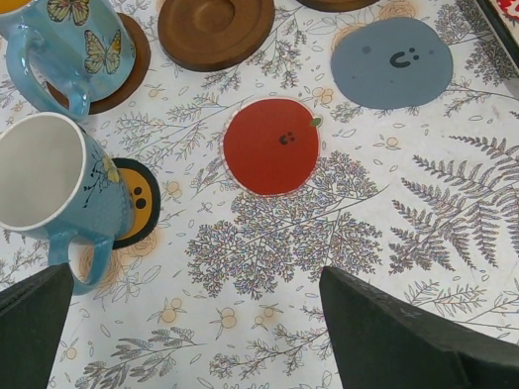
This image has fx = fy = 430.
fingertip-to-blue butterfly cup at pixel x=56, y=21 lateral offset: left 101 millimeters
sideways alignment to the red coaster at pixel x=272, y=143: right 61 millimeters
the dark brown coaster at pixel x=217, y=11 from gripper fingertips: 324 millimeters
lateral move to align with the grey-blue coaster at pixel x=391, y=57: right 154 millimeters
remaining end effector advance to the red coaster at pixel x=272, y=143: 190 millimeters
measured depth of the grey-blue coaster at pixel x=391, y=57: 337 millimeters
